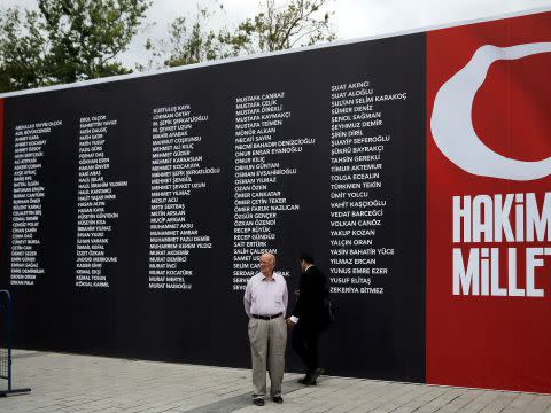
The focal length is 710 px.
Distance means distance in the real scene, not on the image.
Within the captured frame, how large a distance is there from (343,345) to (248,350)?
1542mm

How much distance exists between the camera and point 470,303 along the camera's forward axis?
863 cm

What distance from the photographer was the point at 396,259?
9.19 meters

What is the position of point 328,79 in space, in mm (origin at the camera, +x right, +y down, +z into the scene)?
(750, -1781, 9924)

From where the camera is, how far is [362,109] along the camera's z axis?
9.61 meters

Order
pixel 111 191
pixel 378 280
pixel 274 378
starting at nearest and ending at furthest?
1. pixel 274 378
2. pixel 378 280
3. pixel 111 191

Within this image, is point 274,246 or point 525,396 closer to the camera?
point 525,396

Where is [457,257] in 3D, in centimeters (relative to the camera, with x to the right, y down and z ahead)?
(226, 64, 874)

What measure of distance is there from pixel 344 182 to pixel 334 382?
8.71ft

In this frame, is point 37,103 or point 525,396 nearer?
point 525,396

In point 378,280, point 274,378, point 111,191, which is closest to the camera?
point 274,378

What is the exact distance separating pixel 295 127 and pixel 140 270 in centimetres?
343

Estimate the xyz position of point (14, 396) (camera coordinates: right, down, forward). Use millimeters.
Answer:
(-2941, 2142, 8104)

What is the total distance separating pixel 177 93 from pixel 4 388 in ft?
16.7

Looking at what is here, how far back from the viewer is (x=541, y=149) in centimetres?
836

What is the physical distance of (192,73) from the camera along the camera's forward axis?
36.7 feet

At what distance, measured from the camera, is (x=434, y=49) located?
9163 millimetres

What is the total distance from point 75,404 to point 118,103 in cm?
574

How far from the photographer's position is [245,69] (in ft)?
35.1

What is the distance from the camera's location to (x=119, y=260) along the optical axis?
11.5m

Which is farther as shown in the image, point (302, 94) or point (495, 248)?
point (302, 94)

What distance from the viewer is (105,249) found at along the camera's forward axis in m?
11.7

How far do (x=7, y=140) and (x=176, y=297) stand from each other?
188 inches
